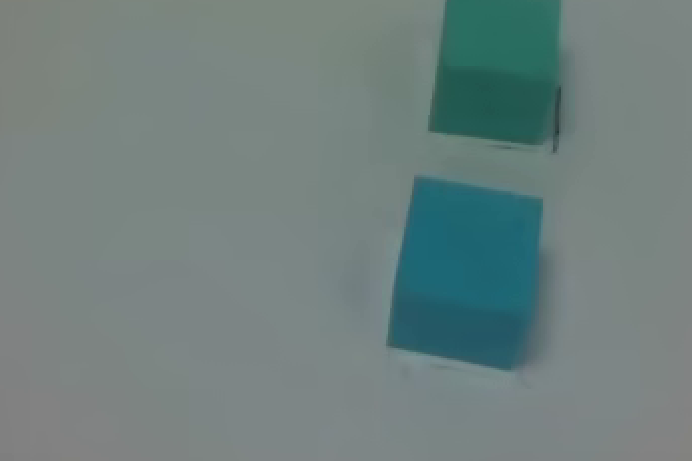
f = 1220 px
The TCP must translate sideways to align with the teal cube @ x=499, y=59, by 6.5 centimetres right.
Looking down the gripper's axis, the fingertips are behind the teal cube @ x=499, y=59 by 28.1 centimetres.
